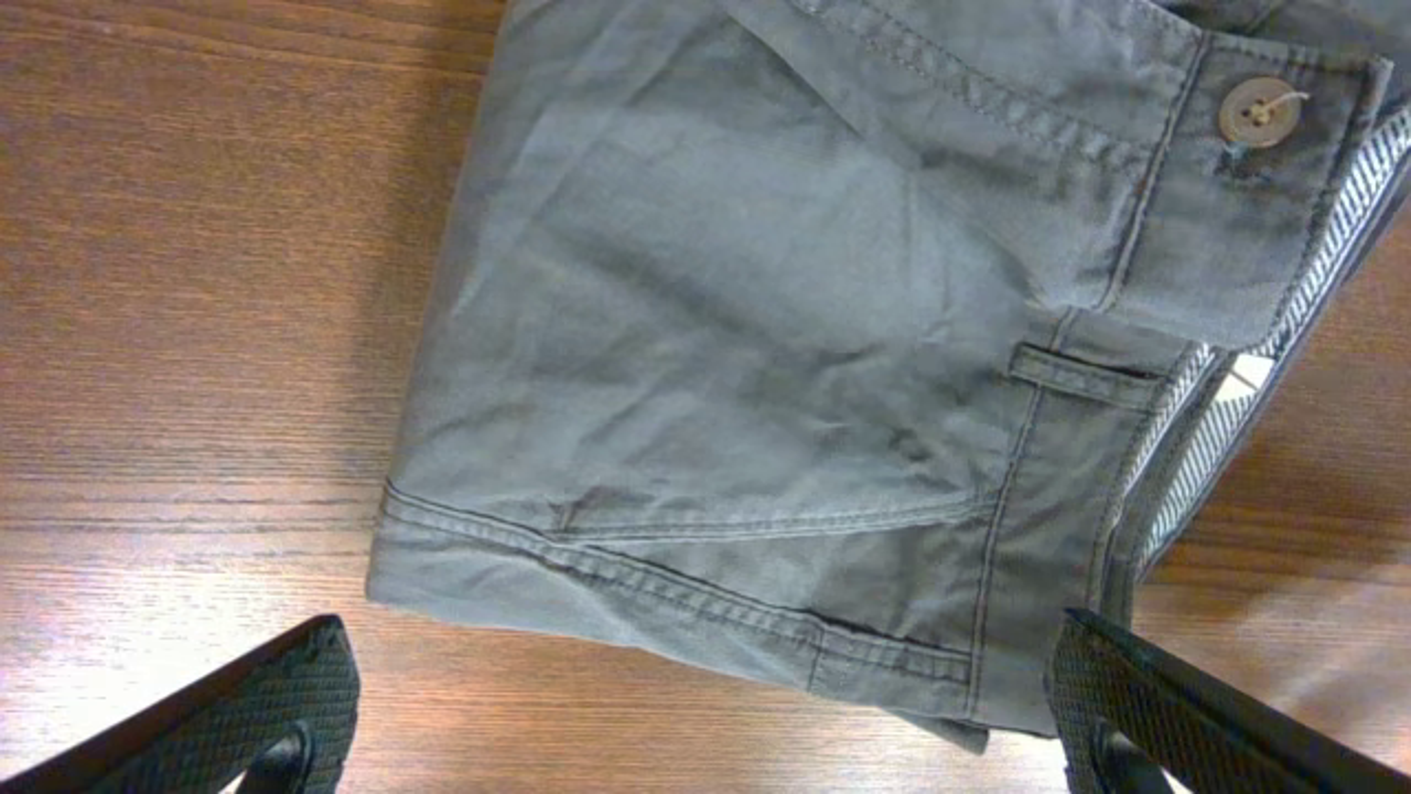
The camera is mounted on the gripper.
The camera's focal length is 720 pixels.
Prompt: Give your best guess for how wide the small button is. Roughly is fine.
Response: 16 mm

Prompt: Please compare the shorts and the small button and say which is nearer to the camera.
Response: The small button

